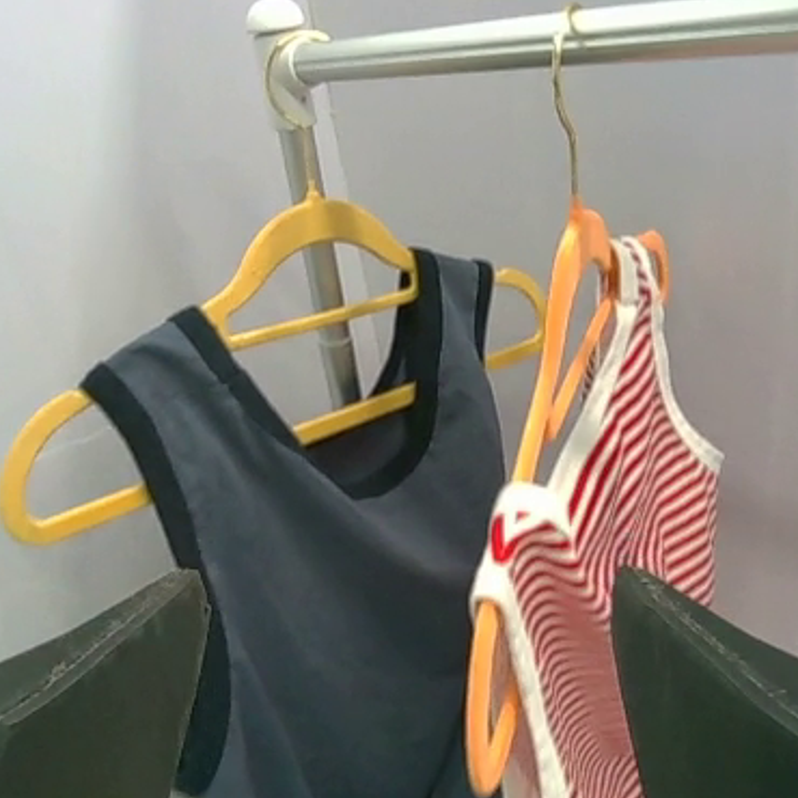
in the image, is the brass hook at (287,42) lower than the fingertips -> no
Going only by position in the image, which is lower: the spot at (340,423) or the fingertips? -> the fingertips
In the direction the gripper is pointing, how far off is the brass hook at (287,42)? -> 37.2 cm
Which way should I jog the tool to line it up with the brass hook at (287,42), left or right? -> left
